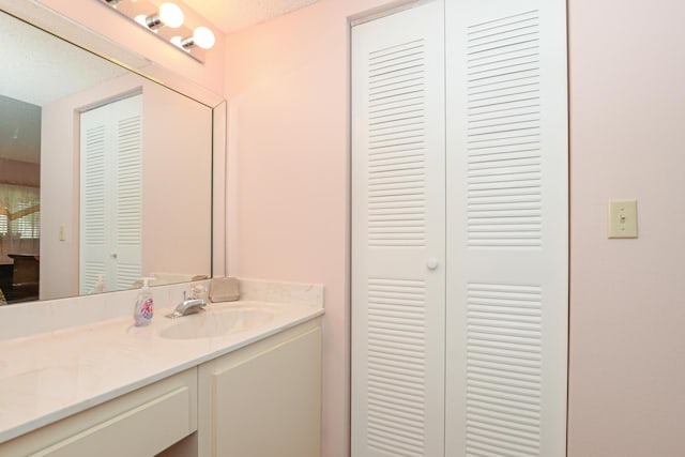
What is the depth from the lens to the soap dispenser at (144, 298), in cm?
112.1
